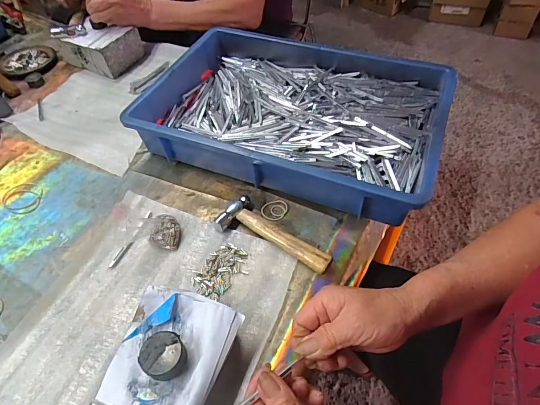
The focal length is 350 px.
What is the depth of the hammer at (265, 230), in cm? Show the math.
Opposite edges: (220, 213), (330, 262)
Real span parallel to the image plane ~ 15.5 cm
Span in pixels = sqrt((330 - 220)**2 + (262 - 213)**2) = 120 px
Depth = focal length * real span / span in pixels = 350 * 15.5 / 120 = 45.2 cm
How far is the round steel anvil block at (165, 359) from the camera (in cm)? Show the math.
Opposite edges: (162, 331), (162, 381)
Real span parallel to the image plane ~ 4.6 cm
Span in pixels = 381 - 331 = 50 px
Depth = focal length * real span / span in pixels = 350 * 4.6 / 50 = 32.2 cm
